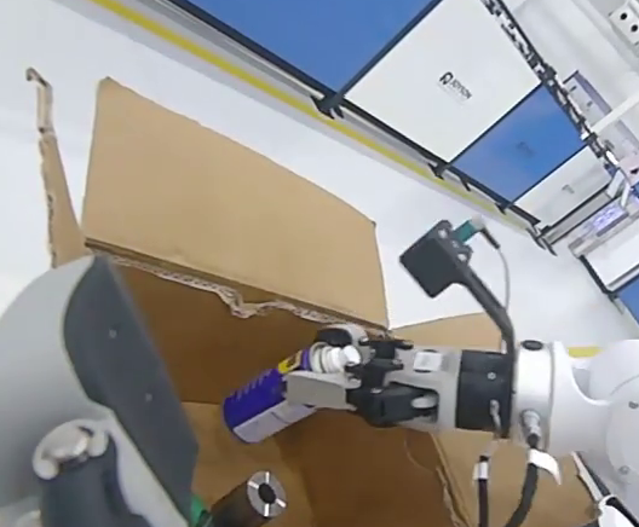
Would the surface at (x=429, y=167) be farther from the viewpoint than the surface at (x=207, y=393)? True or false?
True
Would the metal socket at pixel (x=262, y=498) be farther from the viewpoint than the surface at (x=390, y=70)? True or false?
False
Would the surface at (x=288, y=97) be farther from the viewpoint than the surface at (x=84, y=462)? True or false?
True
